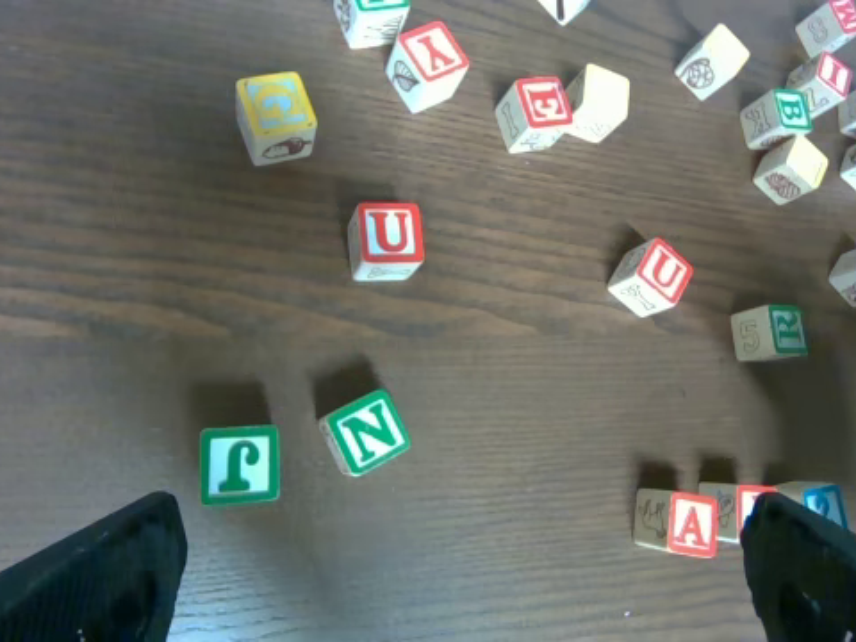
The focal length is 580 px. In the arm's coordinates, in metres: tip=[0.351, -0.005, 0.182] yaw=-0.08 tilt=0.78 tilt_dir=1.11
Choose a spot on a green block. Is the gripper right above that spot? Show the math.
Green block: pixel (366, 430)
Where the gripper would land: (314, 493)
Gap right in the picture ~ 0.017 m
Gap up in the picture ~ 0.027 m
Picture right, in the arm's axes = (cos(yaw), sin(yaw)) = (cos(-0.08), sin(-0.08)) = (0.997, -0.080)
Picture up, in the arm's axes = (-sin(yaw), cos(yaw)) = (0.080, 0.997)
Move = gap right * picture right + gap up * picture up = 0.017 * (0.997, -0.080) + 0.027 * (0.080, 0.997) = (0.019, 0.026) m
New position = tip + move = (0.351, -0.005) + (0.019, 0.026) = (0.370, 0.021) m
Length of the move = sqrt(0.019**2 + 0.026**2) = 0.032 m
Lined up (within 0.02 m)? 0.032 >= 0.02, so no
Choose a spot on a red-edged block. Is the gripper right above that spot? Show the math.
Red-edged block: pixel (386, 229)
Where the gripper would land: (314, 493)
Gap right in the picture ~ 0.021 m
Gap up in the picture ~ 0.121 m
Picture right, in the arm's axes = (cos(yaw), sin(yaw)) = (cos(-0.08), sin(-0.08)) = (0.997, -0.080)
Picture up, in the arm's axes = (-sin(yaw), cos(yaw)) = (0.080, 0.997)
Move = gap right * picture right + gap up * picture up = 0.021 * (0.997, -0.080) + 0.121 * (0.080, 0.997) = (0.031, 0.119) m
New position = tip + move = (0.351, -0.005) + (0.031, 0.119) = (0.382, 0.114) m
Length of the move = sqrt(0.031**2 + 0.119**2) = 0.123 m
Lined up (within 0.02 m)? 0.123 >= 0.02, so no
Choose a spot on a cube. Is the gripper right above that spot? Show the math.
Cube: pixel (428, 63)
Where the gripper would land: (314, 493)
Gap right in the picture ~ 0.040 m
Gap up in the picture ~ 0.218 m
Picture right, in the arm's axes = (cos(yaw), sin(yaw)) = (cos(-0.08), sin(-0.08)) = (0.997, -0.080)
Picture up, in the arm's axes = (-sin(yaw), cos(yaw)) = (0.080, 0.997)
Move = gap right * picture right + gap up * picture up = 0.040 * (0.997, -0.080) + 0.218 * (0.080, 0.997) = (0.057, 0.214) m
New position = tip + move = (0.351, -0.005) + (0.057, 0.214) = (0.408, 0.209) m
Length of the move = sqrt(0.057**2 + 0.214**2) = 0.221 m
Lined up (within 0.02 m)? 0.221 >= 0.02, so no
